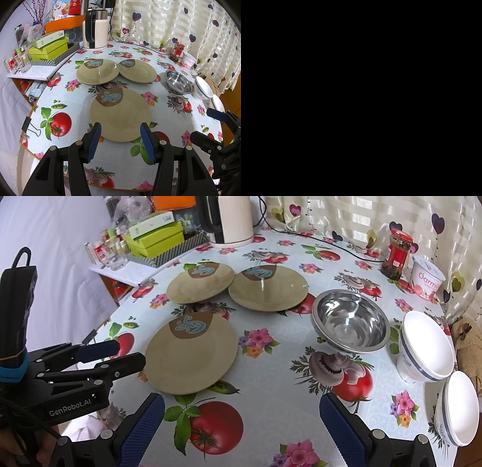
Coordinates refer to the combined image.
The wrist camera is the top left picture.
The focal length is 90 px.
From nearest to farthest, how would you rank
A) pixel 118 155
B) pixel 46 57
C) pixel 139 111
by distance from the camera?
1. pixel 118 155
2. pixel 139 111
3. pixel 46 57

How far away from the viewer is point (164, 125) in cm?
21.9

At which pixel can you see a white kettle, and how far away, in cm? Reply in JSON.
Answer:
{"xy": [95, 30], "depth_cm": 34.2}

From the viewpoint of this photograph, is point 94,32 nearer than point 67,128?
No

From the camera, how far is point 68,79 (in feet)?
0.941

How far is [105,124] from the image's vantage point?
19.9 cm

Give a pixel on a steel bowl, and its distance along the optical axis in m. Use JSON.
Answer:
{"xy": [178, 84], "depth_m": 0.321}

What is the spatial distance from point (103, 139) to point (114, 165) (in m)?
0.062

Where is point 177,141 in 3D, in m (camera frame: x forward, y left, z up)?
(0.195, -0.153, -0.105)

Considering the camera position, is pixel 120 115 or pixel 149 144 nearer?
pixel 149 144

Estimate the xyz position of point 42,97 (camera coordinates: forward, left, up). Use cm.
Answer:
(22.8, 25.8, 1.1)

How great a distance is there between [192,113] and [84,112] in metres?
0.347

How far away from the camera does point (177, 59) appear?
0.469 meters

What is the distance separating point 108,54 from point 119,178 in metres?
0.475

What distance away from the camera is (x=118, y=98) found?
24.9cm

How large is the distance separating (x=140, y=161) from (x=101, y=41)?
1.715ft

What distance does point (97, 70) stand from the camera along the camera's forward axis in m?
0.313

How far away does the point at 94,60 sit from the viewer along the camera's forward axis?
33.5 cm

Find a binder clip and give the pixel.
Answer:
(28, 125)

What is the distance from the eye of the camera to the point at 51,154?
54 millimetres
